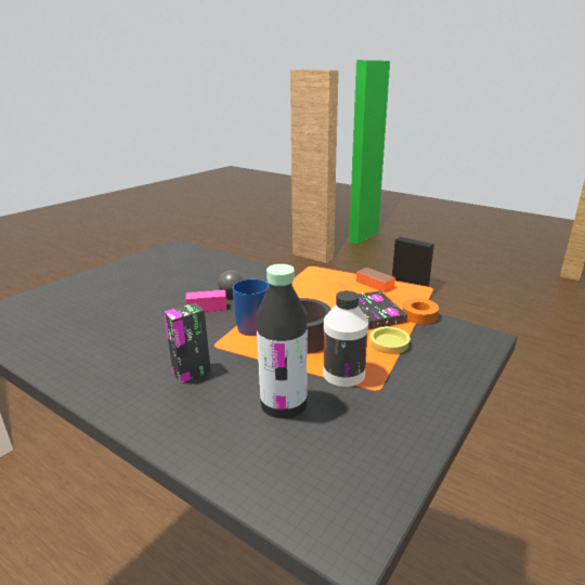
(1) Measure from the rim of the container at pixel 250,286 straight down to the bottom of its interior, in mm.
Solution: About 73 mm.
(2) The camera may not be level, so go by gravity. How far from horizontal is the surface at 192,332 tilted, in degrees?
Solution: About 90°.
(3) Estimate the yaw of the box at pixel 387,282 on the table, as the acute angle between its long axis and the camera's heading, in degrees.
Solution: About 42°.
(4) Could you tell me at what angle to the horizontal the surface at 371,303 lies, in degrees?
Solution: About 0°.
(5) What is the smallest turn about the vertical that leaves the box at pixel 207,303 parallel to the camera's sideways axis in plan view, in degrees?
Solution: About 8°.
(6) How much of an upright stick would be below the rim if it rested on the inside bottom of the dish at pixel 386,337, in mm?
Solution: About 11 mm.
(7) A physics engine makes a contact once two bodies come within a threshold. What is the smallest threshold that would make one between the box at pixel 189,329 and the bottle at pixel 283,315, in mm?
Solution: About 97 mm.
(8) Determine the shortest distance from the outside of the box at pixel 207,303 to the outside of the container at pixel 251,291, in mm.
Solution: About 56 mm.
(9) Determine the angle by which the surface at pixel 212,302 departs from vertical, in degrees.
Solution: About 1°.
